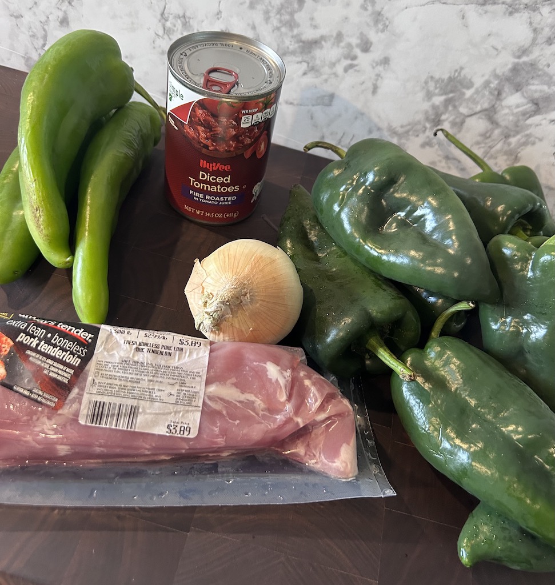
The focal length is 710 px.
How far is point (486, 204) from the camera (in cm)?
45.4
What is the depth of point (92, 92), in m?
0.466
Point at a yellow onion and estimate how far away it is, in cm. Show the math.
Pixel: (244, 293)
Edges: (185, 293), (302, 292)
Size in pixels = sqrt((302 - 185)^2 + (293 - 292)^2) = 117 px
Physical size ≈ 7.0 cm
Distance = focal length * physical size / size in pixels = 710 * 7.0 / 117 = 42.5 cm
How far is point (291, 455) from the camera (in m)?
0.399
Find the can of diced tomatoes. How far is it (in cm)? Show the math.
Pixel: (219, 124)
Edges: (211, 222), (228, 32)
Size in pixels = sqrt((228 - 211)^2 + (222 - 32)^2) = 191 px
Physical size ≈ 12.0 cm
Distance = focal length * physical size / size in pixels = 710 * 12.0 / 191 = 44.6 cm
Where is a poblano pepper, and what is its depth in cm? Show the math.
Pixel: (401, 221)
Edges: (306, 145), (496, 296)
Size in pixels = sqrt((496 - 306)^2 + (296 - 145)^2) = 243 px
Physical size ≈ 14.6 cm
Distance = focal length * physical size / size in pixels = 710 * 14.6 / 243 = 42.7 cm
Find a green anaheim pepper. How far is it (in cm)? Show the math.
Pixel: (63, 128)
Edges: (39, 247), (88, 29)
Size in pixels = sqrt((88 - 39)^2 + (247 - 29)^2) = 223 px
Physical size ≈ 13.9 cm
Distance = focal length * physical size / size in pixels = 710 * 13.9 / 223 = 44.3 cm
